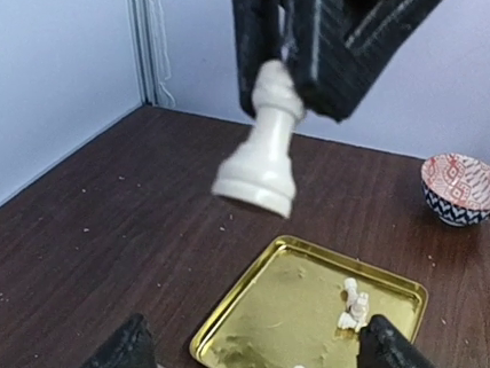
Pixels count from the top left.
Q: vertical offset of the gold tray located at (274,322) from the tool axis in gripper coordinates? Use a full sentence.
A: For the arm to point straight at the gold tray located at (274,322), its up/down shift in the gripper's frame is 0.208 m down.
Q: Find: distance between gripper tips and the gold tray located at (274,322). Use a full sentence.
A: Measured at the fingertips, my distance to the gold tray is 0.268 m.
